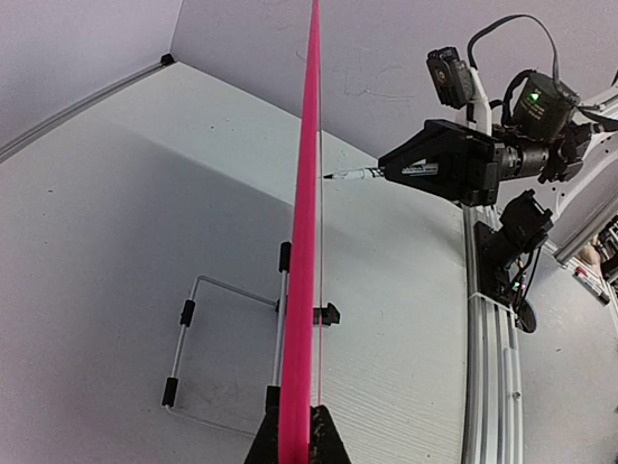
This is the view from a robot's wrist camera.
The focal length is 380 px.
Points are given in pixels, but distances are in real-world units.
**Question:** How far is pixel (x=565, y=413) located from pixel (x=194, y=185)? Tell me briefly.
**Answer:** Somewhere around 681 millimetres.

**Question:** Pick the nearer of pixel (x=427, y=387) and pixel (x=194, y=185). Tell me briefly.
**Answer:** Looks like pixel (x=427, y=387).

**Question:** Quick one: depth of pixel (x=565, y=413)? Tell me briefly.
**Answer:** 476 millimetres from the camera.

**Question:** Which has the larger depth value, pixel (x=92, y=370) or pixel (x=33, y=74)? Answer in a sentence.
**Answer:** Pixel (x=33, y=74), it's more distant.

**Question:** Report the point-to-point distance between pixel (x=92, y=370) and pixel (x=33, y=74). Answer in a sentence.
**Answer:** The distance is about 441 millimetres.

